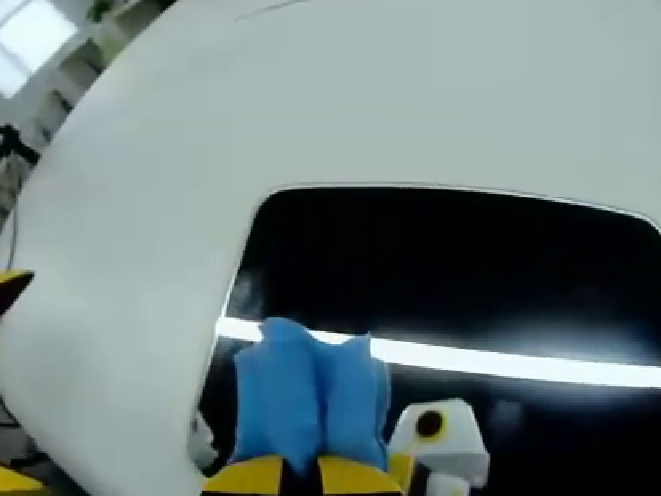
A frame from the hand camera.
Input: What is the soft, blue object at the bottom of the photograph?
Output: A piece of cloth
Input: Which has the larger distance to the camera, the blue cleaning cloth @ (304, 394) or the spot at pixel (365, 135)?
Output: Comparing the blue cleaning cloth @ (304, 394) with the spot at pixel (365, 135), the object at greater depth is the spot at pixel (365, 135).
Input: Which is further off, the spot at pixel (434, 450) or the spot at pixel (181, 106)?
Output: Of the spot at pixel (434, 450) and the spot at pixel (181, 106), the camera is farther from the spot at pixel (181, 106).
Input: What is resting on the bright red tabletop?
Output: The tabletop is white rather than red, and a glossy black panel is on it.
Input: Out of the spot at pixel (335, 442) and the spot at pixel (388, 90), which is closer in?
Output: Between the spot at pixel (335, 442) and the spot at pixel (388, 90), the one closer to the camera is the spot at pixel (335, 442).
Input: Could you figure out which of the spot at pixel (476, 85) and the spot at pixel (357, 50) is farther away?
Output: Of the spot at pixel (476, 85) and the spot at pixel (357, 50), the one with the larger depth is the spot at pixel (357, 50).
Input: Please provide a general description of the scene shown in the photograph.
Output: A gripper with yellow and black fingers is holding a soft blue piece of fabric over a glossy black panel on a white surface with a curved edge. A bright band of light is reflected in the panel. Part of a room with a bright window is visible in the upper left corner.
